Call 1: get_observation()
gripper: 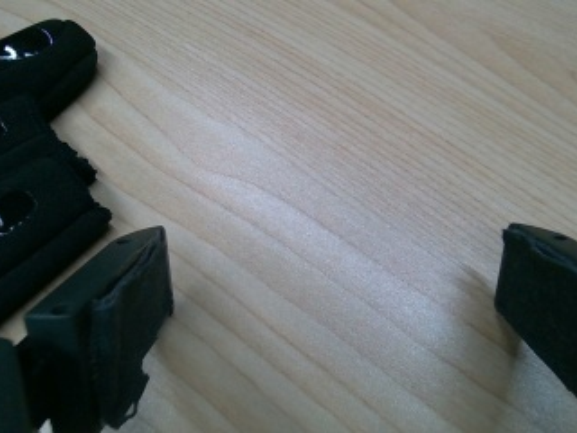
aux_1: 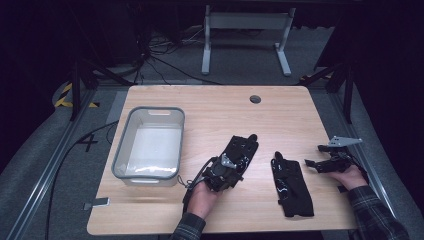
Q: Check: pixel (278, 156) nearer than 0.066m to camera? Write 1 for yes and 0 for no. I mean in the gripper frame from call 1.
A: 0
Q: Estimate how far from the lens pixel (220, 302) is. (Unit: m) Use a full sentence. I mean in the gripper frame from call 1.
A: The distance between the lens and pixel (220, 302) is 0.103m.
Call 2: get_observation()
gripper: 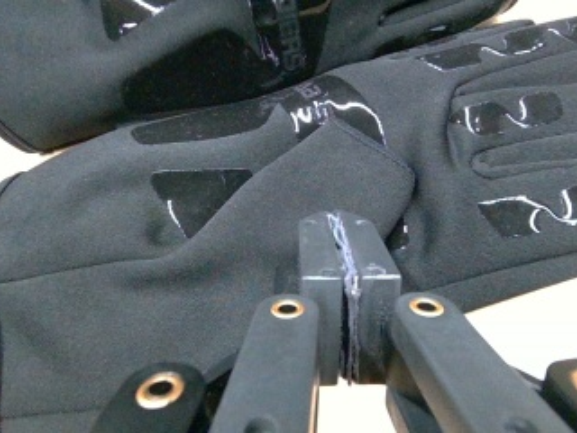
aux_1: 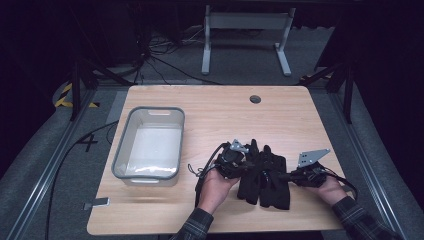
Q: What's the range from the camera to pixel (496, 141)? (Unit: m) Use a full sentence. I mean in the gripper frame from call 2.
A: From the lens, pixel (496, 141) is about 0.123m away.
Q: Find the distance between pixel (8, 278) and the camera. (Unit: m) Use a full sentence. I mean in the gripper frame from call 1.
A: Pixel (8, 278) sits 0.101m from the camera.
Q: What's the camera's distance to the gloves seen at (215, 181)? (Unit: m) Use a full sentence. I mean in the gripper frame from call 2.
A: In camera coordinates, the gloves seen at (215, 181) has a depth of 0.120m.
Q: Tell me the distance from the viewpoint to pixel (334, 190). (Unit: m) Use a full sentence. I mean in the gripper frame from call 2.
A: In camera coordinates, pixel (334, 190) has a depth of 0.118m.
